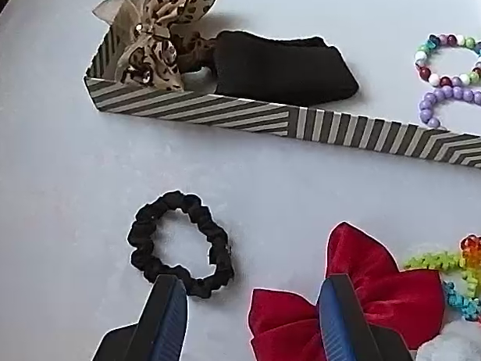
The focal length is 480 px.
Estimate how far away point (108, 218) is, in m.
0.298
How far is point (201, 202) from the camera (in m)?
0.305
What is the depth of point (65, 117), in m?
0.346
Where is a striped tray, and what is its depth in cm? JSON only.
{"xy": [196, 108], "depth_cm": 32.4}
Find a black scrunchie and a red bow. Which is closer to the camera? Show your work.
Black scrunchie: pixel (147, 217), depth ≈ 28.8 cm
Red bow: pixel (404, 302), depth ≈ 24.7 cm
Comparison: 24.7 < 28.8
Closer to the camera: red bow
